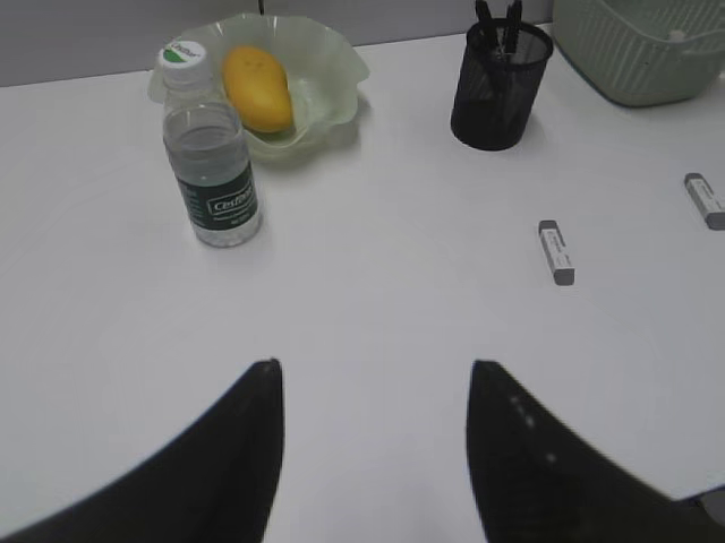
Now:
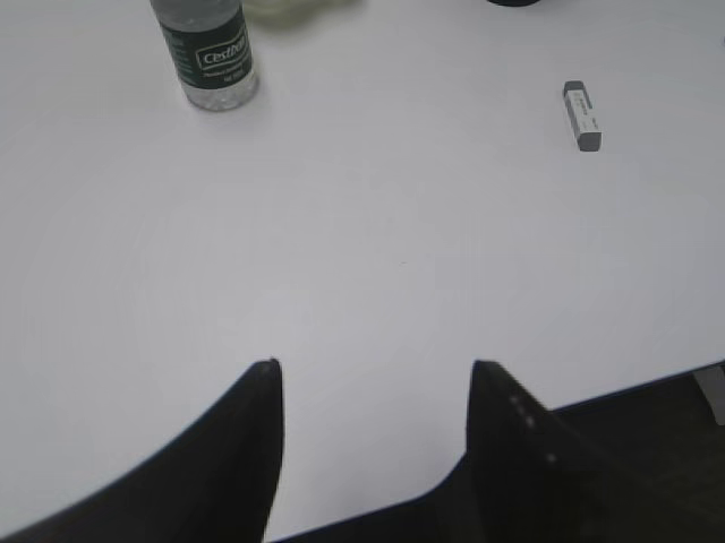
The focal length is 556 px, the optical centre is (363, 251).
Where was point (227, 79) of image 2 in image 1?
[233, 222]
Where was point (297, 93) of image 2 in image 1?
[297, 230]
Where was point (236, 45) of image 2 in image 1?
[243, 194]
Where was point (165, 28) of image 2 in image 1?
[182, 183]
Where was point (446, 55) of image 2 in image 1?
[432, 195]
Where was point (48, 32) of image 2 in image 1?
[72, 174]
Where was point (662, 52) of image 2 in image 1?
[626, 192]
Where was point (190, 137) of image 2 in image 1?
[198, 272]
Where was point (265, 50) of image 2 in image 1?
[269, 190]
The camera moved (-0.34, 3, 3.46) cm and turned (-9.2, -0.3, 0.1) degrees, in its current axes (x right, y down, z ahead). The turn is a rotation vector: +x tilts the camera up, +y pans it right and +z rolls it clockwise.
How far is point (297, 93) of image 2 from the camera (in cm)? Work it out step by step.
Same point in image 1: (297, 230)
Lens distortion: small
Corrected for the turn = (297, 230) rotated by (9.2, 0.3, -0.1) degrees = (299, 139)
Shift in y = 139 - 93 = 46 px
Pixels from centre = 139 - 251 = -112 px
Depth = (focal length * move down - pixels from centre * move ahead) / shift = (556 * 3 - (-112) * 3.46) / 46 = (1668 - (-387.52)) / 46 = 2055.52 / 46 = 44.7 cm
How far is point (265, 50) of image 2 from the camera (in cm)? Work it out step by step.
Same point in image 1: (269, 190)
Lens distortion: small
Corrected for the turn = (269, 190) rotated by (9.2, 0.3, -0.1) degrees = (269, 97)
Shift in y = 97 - 50 = 47 px
Pixels from centre = 97 - 251 = -154 px
Depth = (focal length * move down - pixels from centre * move ahead) / shift = (556 * 3 - (-154) * 3.46) / 47 = (1668 - (-532.84)) / 47 = 2200.84 / 47 = 46.8 cm
